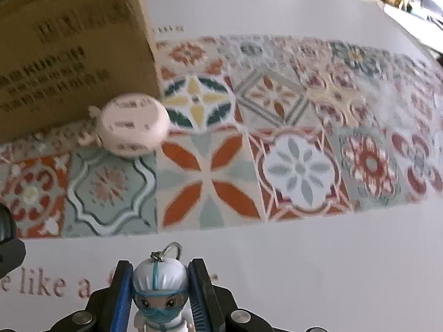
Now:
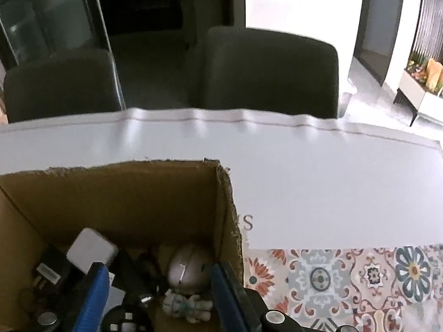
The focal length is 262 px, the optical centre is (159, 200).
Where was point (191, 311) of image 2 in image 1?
hidden
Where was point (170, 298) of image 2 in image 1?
hidden
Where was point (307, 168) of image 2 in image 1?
[231, 2]
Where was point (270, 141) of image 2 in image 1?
out of view
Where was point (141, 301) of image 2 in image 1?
hidden
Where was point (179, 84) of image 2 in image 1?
hidden
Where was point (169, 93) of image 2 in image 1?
hidden
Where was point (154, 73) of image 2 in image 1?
hidden
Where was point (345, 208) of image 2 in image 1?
[269, 18]
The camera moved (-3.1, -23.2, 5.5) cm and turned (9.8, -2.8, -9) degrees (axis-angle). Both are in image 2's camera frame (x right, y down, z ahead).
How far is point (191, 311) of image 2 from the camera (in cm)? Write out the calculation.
In image 1: hidden, so can't triangulate
Depth ≈ 25.1 cm
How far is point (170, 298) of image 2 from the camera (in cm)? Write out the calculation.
In image 1: hidden, so can't triangulate
Depth ≈ 25.5 cm
